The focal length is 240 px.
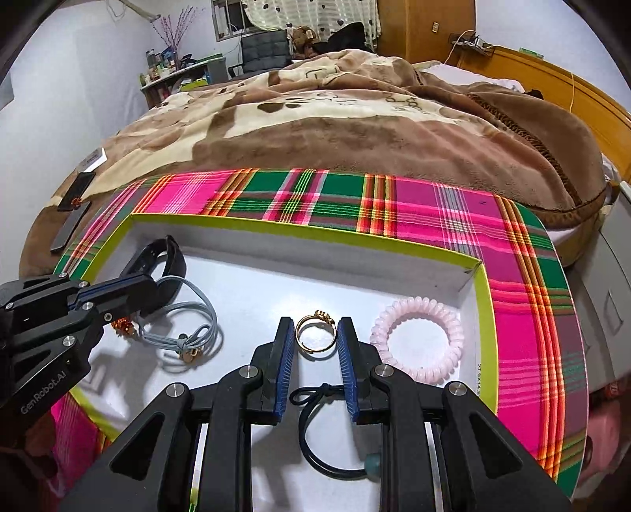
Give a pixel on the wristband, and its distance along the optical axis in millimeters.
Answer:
(170,256), 157 millimeters

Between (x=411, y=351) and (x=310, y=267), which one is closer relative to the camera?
(x=411, y=351)

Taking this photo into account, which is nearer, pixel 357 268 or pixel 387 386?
pixel 387 386

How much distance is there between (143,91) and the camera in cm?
138.9

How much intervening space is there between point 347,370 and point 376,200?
15.5 centimetres

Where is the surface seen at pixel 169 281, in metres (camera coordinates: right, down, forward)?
(-0.102, 0.012, 0.149)

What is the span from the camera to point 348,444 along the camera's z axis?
0.306ft

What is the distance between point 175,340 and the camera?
12.0 cm

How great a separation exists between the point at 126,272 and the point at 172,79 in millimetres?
2501

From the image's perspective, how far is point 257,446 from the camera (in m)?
0.10

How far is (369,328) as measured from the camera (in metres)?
0.13

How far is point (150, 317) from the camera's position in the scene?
144mm

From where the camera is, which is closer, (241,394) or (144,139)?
(241,394)

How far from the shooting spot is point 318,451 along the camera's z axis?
9.2cm

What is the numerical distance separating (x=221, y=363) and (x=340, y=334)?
0.234 ft

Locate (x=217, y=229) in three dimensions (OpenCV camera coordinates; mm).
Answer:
(-68, -24, 159)

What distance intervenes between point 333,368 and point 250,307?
0.206 ft

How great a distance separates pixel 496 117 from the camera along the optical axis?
46.1 centimetres
